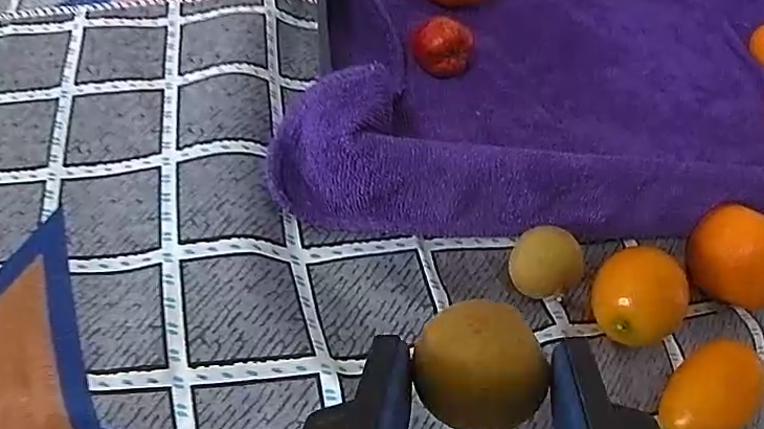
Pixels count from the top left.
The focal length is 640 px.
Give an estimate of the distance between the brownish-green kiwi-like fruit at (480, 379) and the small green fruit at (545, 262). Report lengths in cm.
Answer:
9.7 cm.
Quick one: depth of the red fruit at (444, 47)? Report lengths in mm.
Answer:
253 mm.
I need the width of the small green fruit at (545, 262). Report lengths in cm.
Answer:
2.6 cm.
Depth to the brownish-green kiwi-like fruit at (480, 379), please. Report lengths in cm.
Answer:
11.3 cm.
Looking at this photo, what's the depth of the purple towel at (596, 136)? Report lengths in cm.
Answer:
27.4 cm.
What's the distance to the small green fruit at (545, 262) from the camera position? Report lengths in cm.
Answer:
20.7 cm.
